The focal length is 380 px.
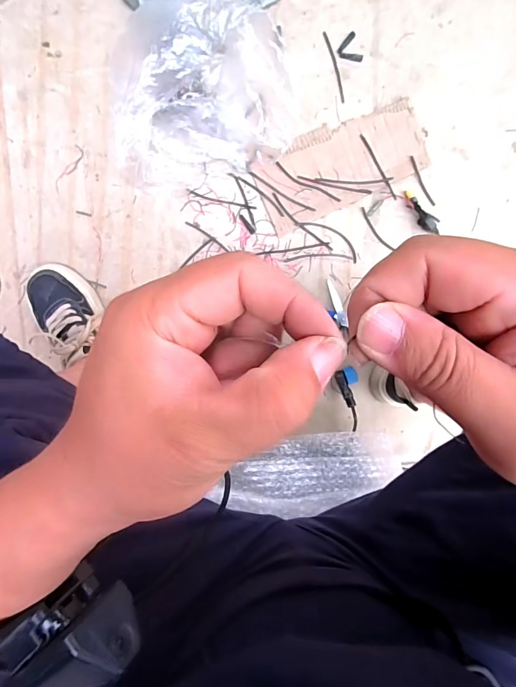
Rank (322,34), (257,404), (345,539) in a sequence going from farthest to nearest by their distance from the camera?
(322,34) > (345,539) > (257,404)

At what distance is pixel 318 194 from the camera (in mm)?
670

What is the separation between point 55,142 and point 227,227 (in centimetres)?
31.1

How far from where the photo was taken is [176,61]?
0.510 m

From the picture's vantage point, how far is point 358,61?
646 millimetres

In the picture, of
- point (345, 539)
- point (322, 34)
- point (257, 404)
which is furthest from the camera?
point (322, 34)

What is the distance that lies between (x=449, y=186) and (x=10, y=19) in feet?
2.535

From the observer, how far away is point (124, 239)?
2.151ft

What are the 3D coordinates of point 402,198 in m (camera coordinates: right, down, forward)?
(0.256, -0.257, 0.680)

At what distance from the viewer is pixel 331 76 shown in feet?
2.130

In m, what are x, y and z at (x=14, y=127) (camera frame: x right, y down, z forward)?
(-0.398, -0.353, 0.627)

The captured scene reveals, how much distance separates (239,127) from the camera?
0.646 m

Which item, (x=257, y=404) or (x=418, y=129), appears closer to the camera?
(x=257, y=404)

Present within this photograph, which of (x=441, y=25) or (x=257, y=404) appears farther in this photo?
(x=441, y=25)

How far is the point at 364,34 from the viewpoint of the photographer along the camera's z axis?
646 millimetres

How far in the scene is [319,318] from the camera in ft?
0.418

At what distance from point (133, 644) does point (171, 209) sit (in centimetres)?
61.4

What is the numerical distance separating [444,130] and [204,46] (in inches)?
17.19

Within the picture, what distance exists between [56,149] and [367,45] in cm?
54.9

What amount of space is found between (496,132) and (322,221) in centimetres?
34.7

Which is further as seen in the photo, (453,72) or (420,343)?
(453,72)

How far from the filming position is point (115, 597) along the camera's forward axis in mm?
178

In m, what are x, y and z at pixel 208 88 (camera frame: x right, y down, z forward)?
(-0.082, -0.422, 0.634)
